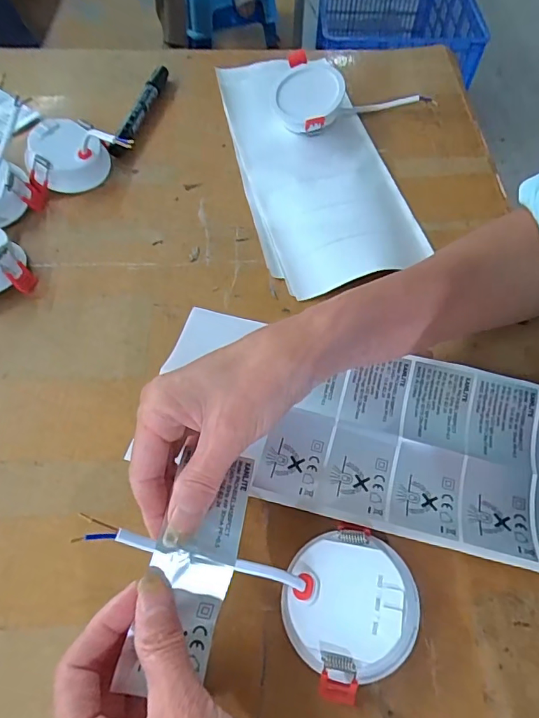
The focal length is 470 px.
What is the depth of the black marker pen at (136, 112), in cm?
47.5
